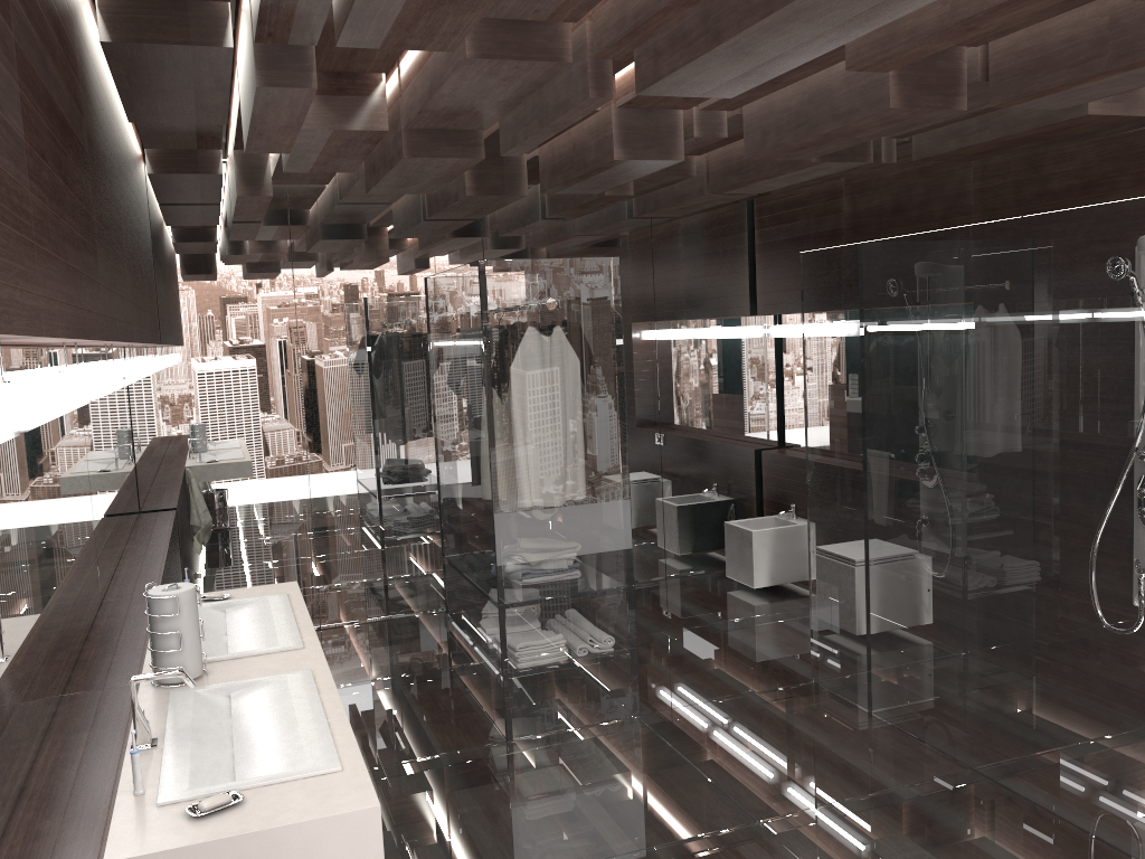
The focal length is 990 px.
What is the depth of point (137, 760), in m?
1.991
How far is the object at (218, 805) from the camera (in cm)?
192.7
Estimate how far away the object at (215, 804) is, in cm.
192.6
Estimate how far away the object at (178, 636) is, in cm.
268.3
